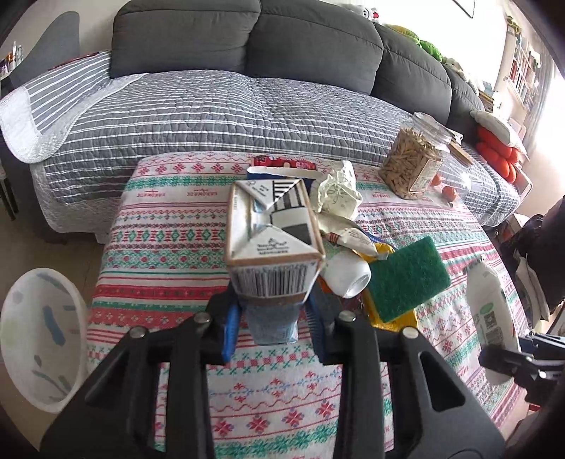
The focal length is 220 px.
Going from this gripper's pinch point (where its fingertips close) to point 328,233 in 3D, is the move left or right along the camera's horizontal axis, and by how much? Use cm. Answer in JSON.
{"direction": "right", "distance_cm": 4.6}

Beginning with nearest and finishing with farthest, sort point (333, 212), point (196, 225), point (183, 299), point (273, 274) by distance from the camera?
point (273, 274)
point (183, 299)
point (333, 212)
point (196, 225)

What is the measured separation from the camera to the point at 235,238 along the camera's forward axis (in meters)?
0.076

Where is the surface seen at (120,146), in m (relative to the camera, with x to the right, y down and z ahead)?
(-0.269, -0.133, 0.297)

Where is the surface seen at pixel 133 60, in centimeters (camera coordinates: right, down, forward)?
(-50.6, -58.6, 49.4)

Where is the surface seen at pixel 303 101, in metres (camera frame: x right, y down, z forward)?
(0.074, -0.302, 0.483)

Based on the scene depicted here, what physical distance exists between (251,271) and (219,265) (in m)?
0.148

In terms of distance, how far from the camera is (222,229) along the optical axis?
0.238 metres

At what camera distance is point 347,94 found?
661 millimetres

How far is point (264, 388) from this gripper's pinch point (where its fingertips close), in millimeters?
100

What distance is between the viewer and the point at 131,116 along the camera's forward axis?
0.987 feet

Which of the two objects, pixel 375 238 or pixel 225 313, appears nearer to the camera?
pixel 225 313

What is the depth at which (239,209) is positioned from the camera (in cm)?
8.7

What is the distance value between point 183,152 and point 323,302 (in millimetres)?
309

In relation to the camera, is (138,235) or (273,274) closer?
(273,274)

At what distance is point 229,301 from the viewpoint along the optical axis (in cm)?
8.9

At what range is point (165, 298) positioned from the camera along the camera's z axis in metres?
0.173

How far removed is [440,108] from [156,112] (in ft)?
4.235

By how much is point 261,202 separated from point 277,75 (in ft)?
2.595

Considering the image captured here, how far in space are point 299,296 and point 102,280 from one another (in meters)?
0.207

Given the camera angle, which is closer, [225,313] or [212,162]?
[225,313]

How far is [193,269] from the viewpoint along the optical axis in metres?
0.200

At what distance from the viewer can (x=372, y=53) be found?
2.143 feet

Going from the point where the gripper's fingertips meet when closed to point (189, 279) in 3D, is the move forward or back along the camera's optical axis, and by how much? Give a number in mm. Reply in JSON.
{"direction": "forward", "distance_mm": 61}

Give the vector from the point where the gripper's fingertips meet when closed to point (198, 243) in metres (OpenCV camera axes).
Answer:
(-0.079, -0.012, 0.089)

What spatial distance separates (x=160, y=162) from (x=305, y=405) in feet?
1.133

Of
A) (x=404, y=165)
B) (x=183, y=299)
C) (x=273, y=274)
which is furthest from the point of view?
(x=404, y=165)
